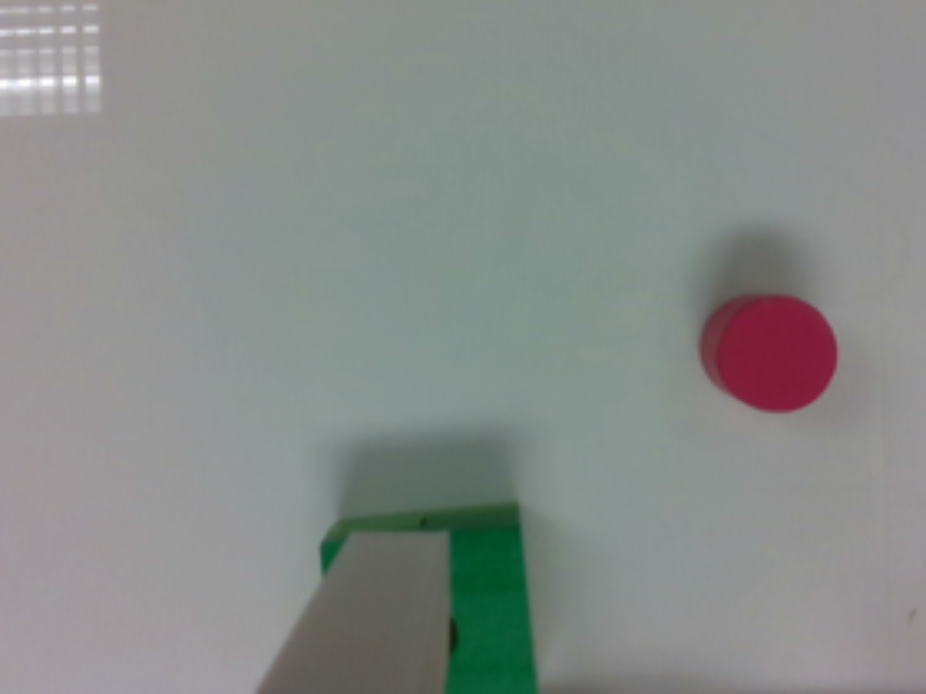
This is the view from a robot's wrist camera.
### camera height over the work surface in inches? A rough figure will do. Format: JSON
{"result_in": 13}

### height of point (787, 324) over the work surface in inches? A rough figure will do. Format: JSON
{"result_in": 1}

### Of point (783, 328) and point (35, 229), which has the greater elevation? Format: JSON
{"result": "point (783, 328)"}

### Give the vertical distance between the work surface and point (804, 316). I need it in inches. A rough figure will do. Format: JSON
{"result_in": 1}

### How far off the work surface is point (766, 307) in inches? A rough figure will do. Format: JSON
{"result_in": 1}

